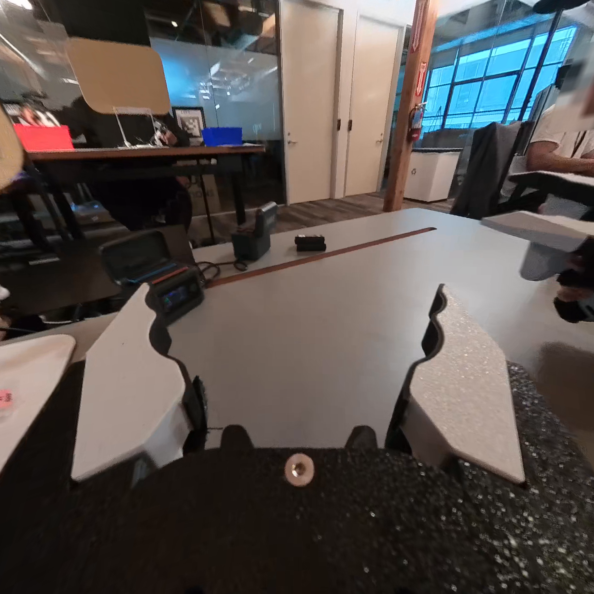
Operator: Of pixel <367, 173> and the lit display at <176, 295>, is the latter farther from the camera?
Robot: No.
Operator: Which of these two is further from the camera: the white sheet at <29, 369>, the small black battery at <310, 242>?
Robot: The small black battery.
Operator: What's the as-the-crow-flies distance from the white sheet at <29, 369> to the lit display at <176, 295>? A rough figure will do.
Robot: 14 cm.
